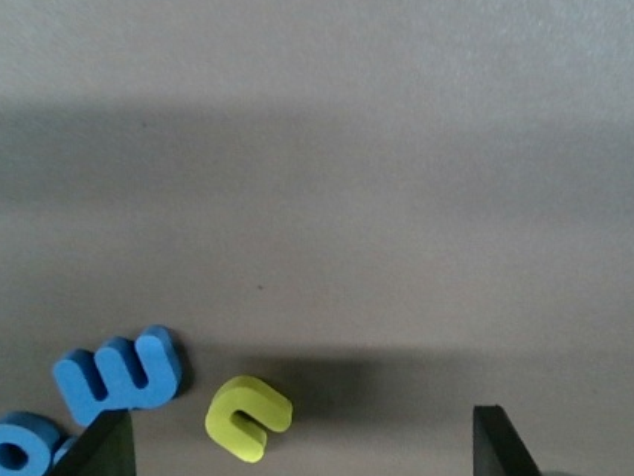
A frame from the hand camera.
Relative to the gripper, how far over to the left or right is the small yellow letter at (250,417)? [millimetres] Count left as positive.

+20

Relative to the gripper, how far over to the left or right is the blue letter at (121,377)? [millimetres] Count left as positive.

+59

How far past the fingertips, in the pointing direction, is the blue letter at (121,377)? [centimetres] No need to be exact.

2

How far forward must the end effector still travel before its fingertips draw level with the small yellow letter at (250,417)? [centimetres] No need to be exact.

3

